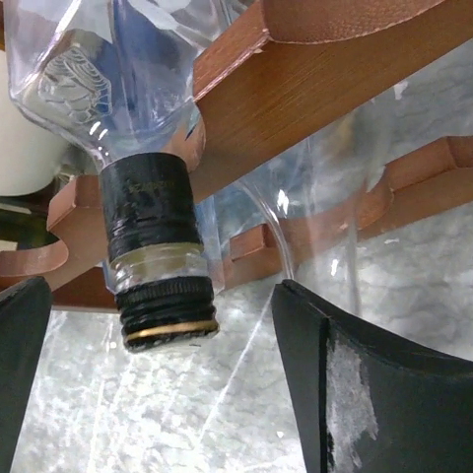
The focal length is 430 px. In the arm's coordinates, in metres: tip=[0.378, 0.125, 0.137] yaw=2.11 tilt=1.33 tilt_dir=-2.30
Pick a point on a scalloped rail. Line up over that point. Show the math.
Scalloped rail: at (460, 168)
Going straight down, the gripper lands at: (354, 316)
Error right in the picture ≈ 0.073 m
Error up in the picture ≈ 0.046 m
Picture right, in the arm's axes = (cos(yaw), sin(yaw)) = (cos(2.11), sin(2.11)) = (-0.513, 0.858)
Picture up, in the arm's axes = (-sin(yaw), cos(yaw)) = (-0.858, -0.513)
Move = error right * picture right + error up * picture up = 0.073 * (-0.513, 0.858) + 0.046 * (-0.858, -0.513) = (-0.077, 0.039) m
Goal = tip + move = (0.378, 0.125) + (-0.077, 0.039) = (0.301, 0.164) m
Length of the move = sqrt((-0.077)^2 + 0.039^2) = 0.086 m
Lined up to begin with (within 0.02 m)? 0.086 >= 0.02, so no
